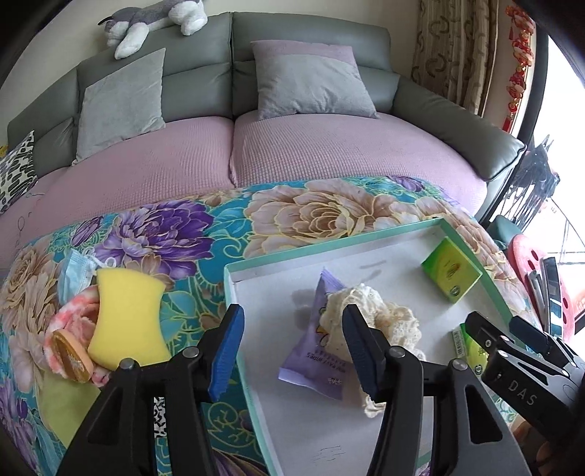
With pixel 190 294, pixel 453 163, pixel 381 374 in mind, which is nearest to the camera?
pixel 381 374

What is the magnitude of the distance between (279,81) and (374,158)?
15.82 inches

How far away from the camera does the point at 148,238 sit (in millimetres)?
262

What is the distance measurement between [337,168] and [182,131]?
47.1 centimetres

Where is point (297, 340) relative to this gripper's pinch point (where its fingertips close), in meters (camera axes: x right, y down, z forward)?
(0.006, 0.044, 0.059)

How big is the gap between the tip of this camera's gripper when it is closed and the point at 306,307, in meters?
0.083

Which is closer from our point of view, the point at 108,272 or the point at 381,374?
the point at 381,374

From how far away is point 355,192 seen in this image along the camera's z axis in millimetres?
339

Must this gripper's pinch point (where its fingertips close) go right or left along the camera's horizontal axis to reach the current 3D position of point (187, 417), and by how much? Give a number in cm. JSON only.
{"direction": "left", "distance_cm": 3.0}

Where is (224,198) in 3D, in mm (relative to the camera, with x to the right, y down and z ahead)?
(-100, -80, 319)

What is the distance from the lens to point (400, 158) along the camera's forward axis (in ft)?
1.475

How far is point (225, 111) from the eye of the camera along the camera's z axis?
0.714 meters

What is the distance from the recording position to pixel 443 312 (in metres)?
0.200

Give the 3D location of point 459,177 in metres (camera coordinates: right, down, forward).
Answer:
(0.482, -0.213, 0.485)

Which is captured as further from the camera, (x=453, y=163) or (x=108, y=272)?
(x=453, y=163)

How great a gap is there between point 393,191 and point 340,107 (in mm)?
438

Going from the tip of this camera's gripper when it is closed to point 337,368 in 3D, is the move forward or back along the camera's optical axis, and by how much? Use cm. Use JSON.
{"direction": "forward", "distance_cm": 2.4}

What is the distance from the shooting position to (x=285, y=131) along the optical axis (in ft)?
1.639

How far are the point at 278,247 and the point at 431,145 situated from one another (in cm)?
62.2

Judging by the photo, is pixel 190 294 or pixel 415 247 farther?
pixel 415 247

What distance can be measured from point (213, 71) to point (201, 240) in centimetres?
79.1

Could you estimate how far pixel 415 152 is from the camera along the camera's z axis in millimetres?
480

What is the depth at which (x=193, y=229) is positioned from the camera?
0.901 feet

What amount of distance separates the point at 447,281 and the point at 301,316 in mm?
171

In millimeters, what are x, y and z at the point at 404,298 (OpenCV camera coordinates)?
(119, 49, 213)

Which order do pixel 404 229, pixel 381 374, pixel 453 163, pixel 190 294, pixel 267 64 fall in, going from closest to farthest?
pixel 381 374
pixel 190 294
pixel 404 229
pixel 453 163
pixel 267 64

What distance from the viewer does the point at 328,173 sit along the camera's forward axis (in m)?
0.405
